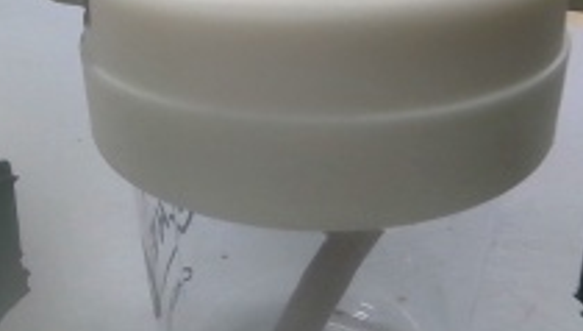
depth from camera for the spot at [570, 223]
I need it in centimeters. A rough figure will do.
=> 22 centimeters
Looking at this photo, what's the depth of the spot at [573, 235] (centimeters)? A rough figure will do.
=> 22 centimeters
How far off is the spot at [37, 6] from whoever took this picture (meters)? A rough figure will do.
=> 0.45 meters
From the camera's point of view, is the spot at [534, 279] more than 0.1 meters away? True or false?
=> true
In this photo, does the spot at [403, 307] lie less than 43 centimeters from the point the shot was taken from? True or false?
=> true
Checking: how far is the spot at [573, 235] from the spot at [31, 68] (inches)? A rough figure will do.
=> 12 inches
